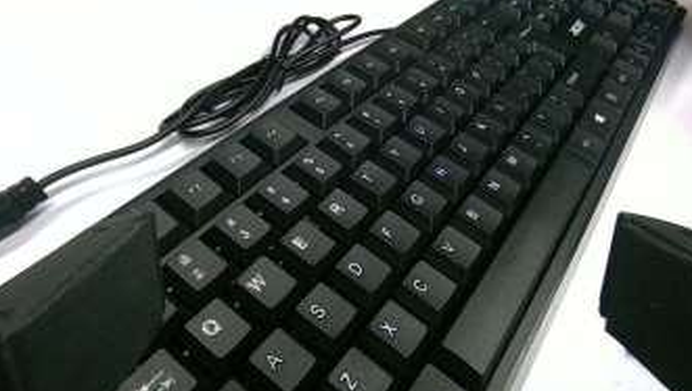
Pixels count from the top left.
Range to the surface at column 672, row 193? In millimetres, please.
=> Approximately 218 millimetres.
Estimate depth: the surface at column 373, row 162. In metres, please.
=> Roughly 0.179 metres.
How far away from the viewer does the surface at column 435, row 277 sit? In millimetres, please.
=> 147 millimetres.
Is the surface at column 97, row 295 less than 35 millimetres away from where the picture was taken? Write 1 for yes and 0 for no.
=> 0
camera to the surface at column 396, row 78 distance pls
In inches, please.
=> 8.6 inches.
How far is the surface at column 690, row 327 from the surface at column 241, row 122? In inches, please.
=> Approximately 7.1 inches.
